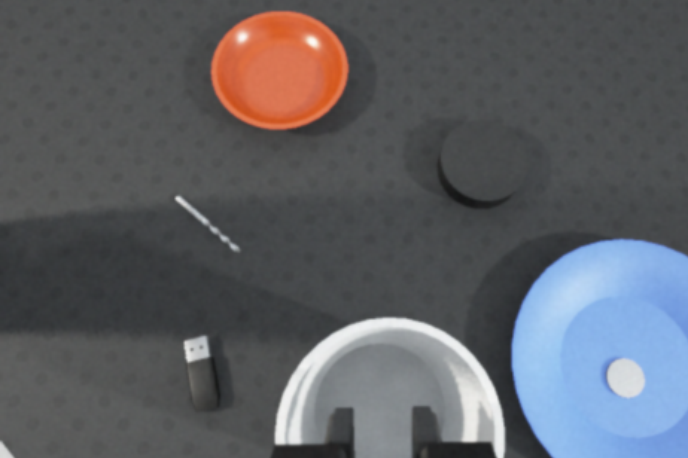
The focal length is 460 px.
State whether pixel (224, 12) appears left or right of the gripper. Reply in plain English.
To reach pixel (224, 12), the hand has to go left.
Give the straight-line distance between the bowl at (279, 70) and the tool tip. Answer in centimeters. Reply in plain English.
The bowl at (279, 70) sits 25 centimeters from the gripper's fingertips.
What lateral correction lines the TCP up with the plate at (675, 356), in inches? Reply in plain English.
Measured left/right from the fingertips, the plate at (675, 356) sits 7 inches right.
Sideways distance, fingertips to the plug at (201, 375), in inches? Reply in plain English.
The off-center distance of the plug at (201, 375) from the gripper centerline is 4 inches left.
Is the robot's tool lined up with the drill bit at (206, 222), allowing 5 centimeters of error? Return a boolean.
False
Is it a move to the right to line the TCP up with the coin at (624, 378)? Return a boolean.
True
